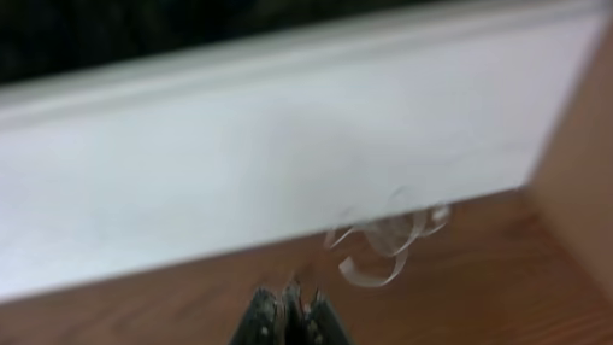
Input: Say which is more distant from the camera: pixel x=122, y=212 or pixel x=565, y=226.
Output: Pixel x=565, y=226.
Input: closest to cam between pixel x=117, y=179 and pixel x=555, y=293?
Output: Pixel x=117, y=179.
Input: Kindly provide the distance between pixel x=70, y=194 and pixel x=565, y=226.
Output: 0.820 metres.
